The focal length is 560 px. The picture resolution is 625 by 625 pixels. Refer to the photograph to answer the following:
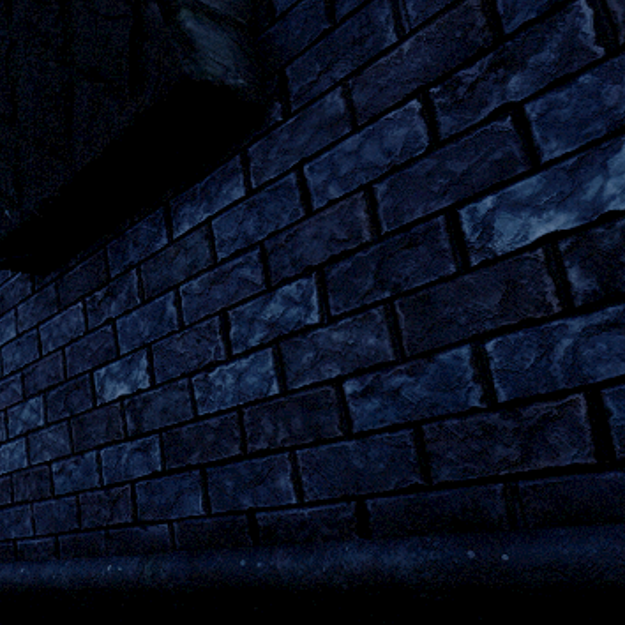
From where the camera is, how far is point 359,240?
1.45 metres

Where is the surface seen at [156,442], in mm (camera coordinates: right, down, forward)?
(-532, 447, 1865)

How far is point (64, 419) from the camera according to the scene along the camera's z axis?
2.25 metres

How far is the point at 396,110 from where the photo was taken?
142cm

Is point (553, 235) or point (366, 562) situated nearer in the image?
point (553, 235)

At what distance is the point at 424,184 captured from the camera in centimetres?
135

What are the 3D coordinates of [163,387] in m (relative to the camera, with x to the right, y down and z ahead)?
(-0.50, 0.26, 1.87)

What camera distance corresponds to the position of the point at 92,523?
205cm

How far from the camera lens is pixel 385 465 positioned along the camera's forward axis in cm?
132

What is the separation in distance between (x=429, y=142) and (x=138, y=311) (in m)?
1.16

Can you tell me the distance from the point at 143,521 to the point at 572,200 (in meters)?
1.60

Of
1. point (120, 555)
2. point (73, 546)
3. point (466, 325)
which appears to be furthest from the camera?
point (73, 546)

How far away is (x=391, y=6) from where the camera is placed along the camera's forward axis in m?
1.47

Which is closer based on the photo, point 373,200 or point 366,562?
point 366,562

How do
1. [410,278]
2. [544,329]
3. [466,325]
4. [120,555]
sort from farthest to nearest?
[120,555] > [410,278] > [466,325] > [544,329]

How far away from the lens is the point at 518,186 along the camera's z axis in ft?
3.99

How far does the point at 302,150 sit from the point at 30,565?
2.00 meters

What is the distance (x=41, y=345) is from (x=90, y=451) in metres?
0.60

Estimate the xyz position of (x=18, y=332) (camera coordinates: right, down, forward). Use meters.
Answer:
(-1.36, 0.10, 2.56)

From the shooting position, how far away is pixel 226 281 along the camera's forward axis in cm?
173

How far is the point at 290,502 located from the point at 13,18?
5.41 ft

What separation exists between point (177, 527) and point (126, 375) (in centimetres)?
58

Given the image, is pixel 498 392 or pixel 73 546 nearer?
pixel 498 392
